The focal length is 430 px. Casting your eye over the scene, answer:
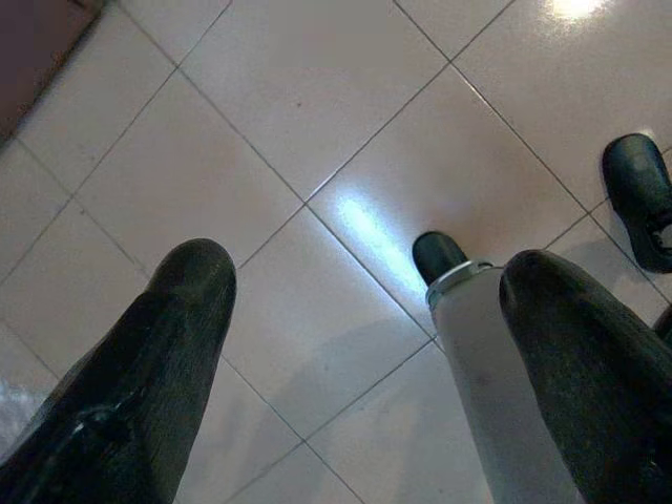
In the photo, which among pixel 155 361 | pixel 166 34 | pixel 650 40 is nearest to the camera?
pixel 155 361

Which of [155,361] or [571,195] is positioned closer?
[155,361]

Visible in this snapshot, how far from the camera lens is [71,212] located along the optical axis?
74.3 centimetres

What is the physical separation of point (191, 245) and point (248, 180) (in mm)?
597

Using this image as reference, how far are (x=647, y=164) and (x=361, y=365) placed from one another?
50.7 cm

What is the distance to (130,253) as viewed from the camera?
2.433 feet

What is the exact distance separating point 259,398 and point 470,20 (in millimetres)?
683

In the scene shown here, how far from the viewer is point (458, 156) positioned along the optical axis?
61.0cm

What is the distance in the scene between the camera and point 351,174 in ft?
2.110

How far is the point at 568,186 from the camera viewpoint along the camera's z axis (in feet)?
1.939

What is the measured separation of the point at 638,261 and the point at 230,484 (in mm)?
801

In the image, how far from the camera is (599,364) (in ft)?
0.218

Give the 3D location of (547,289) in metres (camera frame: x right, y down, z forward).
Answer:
(0.042, 0.007, 0.084)

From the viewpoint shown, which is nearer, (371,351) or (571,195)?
(571,195)

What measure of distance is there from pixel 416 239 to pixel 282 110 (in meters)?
0.284

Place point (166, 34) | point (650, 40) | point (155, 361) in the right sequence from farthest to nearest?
point (166, 34) > point (650, 40) > point (155, 361)

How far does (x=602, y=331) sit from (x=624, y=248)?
26.21 inches

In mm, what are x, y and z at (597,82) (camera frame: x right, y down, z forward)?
(347, -227, 561)

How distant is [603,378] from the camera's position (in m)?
0.065

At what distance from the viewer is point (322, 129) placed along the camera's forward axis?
63.8cm

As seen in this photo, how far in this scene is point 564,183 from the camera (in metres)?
0.595

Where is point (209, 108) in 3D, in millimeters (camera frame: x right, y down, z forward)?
(-205, -226, 663)
